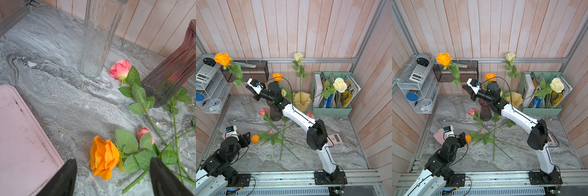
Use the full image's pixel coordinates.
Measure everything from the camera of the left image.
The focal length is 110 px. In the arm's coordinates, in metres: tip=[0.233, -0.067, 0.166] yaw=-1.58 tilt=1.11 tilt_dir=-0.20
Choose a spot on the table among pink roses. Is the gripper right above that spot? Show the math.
Table among pink roses: at (65, 109)
Spot straight below the gripper: (85, 173)
Gap right in the image ≈ -0.062 m
Gap up in the image ≈ 0.119 m
Image right, in the arm's axes = (cos(yaw), sin(yaw)) = (cos(-1.58), sin(-1.58)) = (-0.009, -1.000)
Image up, in the arm's axes = (-sin(yaw), cos(yaw)) = (1.000, -0.009)
Move = gap right × image right + gap up × image up = -0.062 × (-0.009, -1.000) + 0.119 × (1.000, -0.009) = (0.120, 0.061) m
Target = tip + move = (0.233, -0.067) + (0.120, 0.061) = (0.353, -0.006) m
Length of the move = √(0.120² + 0.061²) = 0.135 m
Lined up (within 0.02 m)? 0.135 ≥ 0.02, so no
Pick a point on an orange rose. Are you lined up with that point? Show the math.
Orange rose: at (104, 157)
Spot straight below the gripper: (85, 173)
Gap right in the image ≈ 0.023 m
Gap up in the image ≈ 0.019 m
Image right, in the arm's axes = (cos(yaw), sin(yaw)) = (cos(-1.58), sin(-1.58)) = (-0.009, -1.000)
Image up, in the arm's axes = (-sin(yaw), cos(yaw)) = (1.000, -0.009)
Move = gap right × image right + gap up × image up = 0.023 × (-0.009, -1.000) + 0.019 × (1.000, -0.009) = (0.019, -0.023) m
Target = tip + move = (0.233, -0.067) + (0.019, -0.023) = (0.252, -0.090) m
Length of the move = √(0.019² + (-0.023)²) = 0.030 m
Lined up (within 0.02 m)? 0.030 ≥ 0.02, so no
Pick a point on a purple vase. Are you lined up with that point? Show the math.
Purple vase: at (182, 64)
Spot straight below the gripper: (85, 173)
Gap right in the image ≈ 0.168 m
Gap up in the image ≈ 0.191 m
Image right, in the arm's axes = (cos(yaw), sin(yaw)) = (cos(-1.58), sin(-1.58)) = (-0.009, -1.000)
Image up, in the arm's axes = (-sin(yaw), cos(yaw)) = (1.000, -0.009)
Move = gap right × image right + gap up × image up = 0.168 × (-0.009, -1.000) + 0.191 × (1.000, -0.009) = (0.189, -0.170) m
Target = tip + move = (0.233, -0.067) + (0.189, -0.170) = (0.422, -0.237) m
Length of the move = √(0.189² + (-0.170)²) = 0.254 m
Lined up (within 0.02 m)? 0.254 ≥ 0.02, so no
